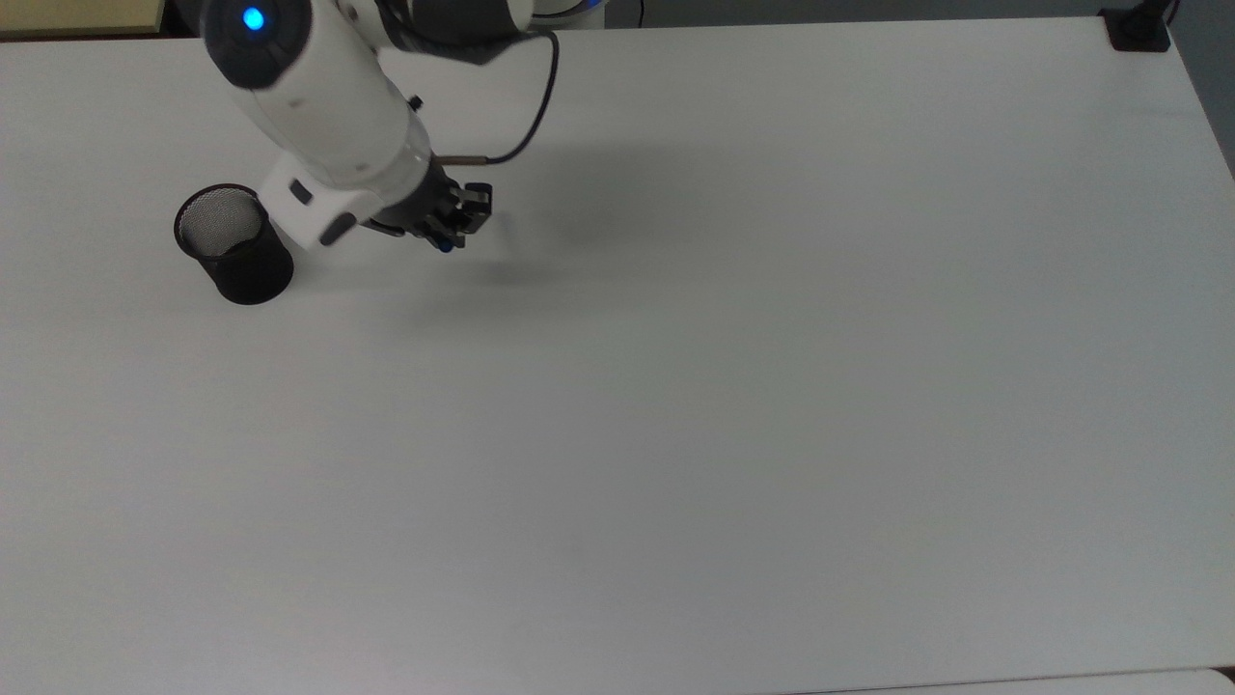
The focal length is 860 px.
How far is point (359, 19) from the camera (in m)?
0.551
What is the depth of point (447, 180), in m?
0.710
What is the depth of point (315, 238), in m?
0.622
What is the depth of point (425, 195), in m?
0.678
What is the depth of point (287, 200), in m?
0.627
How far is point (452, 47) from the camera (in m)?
0.559
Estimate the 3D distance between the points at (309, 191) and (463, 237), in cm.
21.0
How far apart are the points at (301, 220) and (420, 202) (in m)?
0.094
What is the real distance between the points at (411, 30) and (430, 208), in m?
0.174
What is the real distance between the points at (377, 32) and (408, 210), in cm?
15.5
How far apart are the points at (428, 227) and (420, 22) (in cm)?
27.8
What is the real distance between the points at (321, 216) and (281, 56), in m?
0.153
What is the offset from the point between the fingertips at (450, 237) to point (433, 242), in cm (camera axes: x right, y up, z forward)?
-1.2, -0.7, -2.0
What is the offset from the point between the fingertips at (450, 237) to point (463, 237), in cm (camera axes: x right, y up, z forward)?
1.7, -0.3, -2.0
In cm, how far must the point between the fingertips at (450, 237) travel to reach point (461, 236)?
3.2
